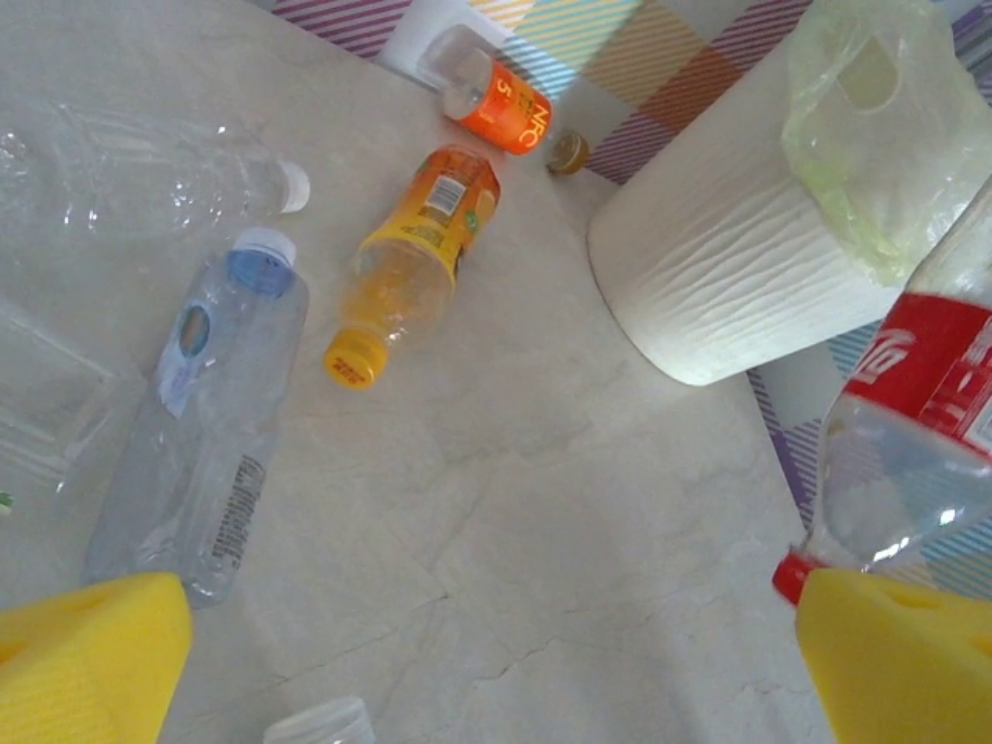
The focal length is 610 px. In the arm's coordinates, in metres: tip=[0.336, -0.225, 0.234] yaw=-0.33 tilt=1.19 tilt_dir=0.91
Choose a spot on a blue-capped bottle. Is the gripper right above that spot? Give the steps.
Blue-capped bottle: at (183, 495)
Spot straight below the gripper: (130, 720)
Error right in the picture ≈ -0.015 m, ignoring height (the point only appears right of the landing spot because of the viewpoint)
Error up in the picture ≈ 0.069 m
Picture right, in the arm's axes = (cos(yaw), sin(yaw)) = (cos(-0.33), sin(-0.33)) = (0.946, -0.324)
Picture up, in the arm's axes = (-sin(yaw), cos(yaw)) = (0.324, 0.946)
Move = error right × picture right + error up × picture up = -0.015 × (0.946, -0.324) + 0.069 × (0.324, 0.946) = (0.008, 0.070) m
Goal = tip + move = (0.336, -0.225) + (0.008, 0.070) = (0.344, -0.155) m
Distance to move = √(0.008² + 0.070²) = 0.070 m
Lined up (within 0.02 m)? 0.070 ≥ 0.02, so no
